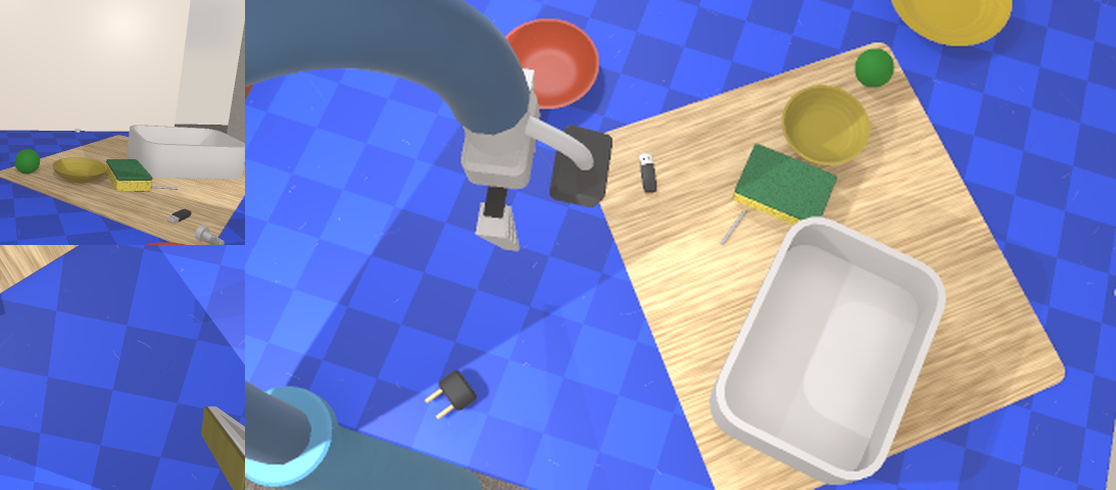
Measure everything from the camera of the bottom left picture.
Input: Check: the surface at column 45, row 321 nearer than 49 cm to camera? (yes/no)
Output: Yes.
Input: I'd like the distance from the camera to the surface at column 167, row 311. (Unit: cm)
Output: 21.1 cm.
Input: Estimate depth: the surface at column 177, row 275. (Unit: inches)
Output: 8.0 in.
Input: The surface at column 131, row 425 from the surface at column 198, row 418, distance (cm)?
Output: 5.9 cm.
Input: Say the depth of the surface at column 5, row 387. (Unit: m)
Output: 0.233 m.
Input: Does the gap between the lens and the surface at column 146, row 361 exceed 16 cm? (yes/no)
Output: Yes.
